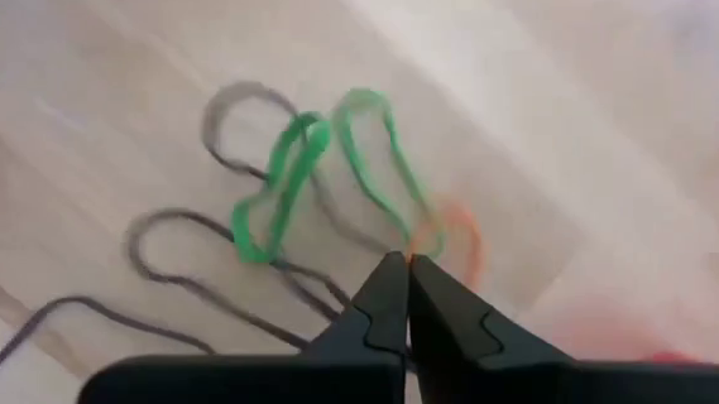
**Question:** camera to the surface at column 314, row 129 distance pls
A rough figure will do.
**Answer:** About 18 centimeters

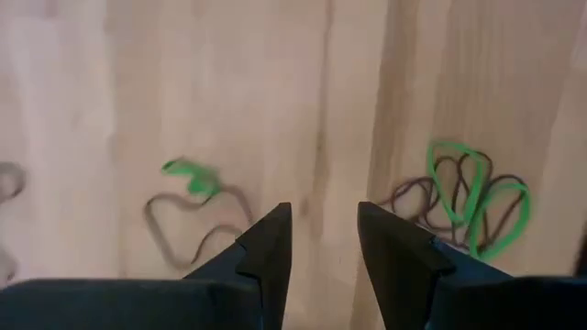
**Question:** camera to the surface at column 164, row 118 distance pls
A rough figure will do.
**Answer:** About 27 centimeters

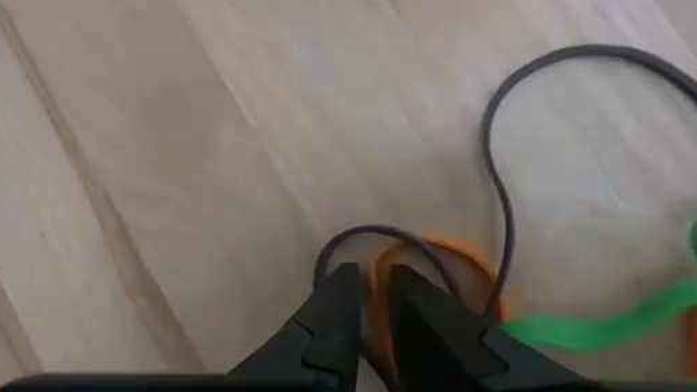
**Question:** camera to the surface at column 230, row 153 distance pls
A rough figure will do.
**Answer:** About 12 centimeters

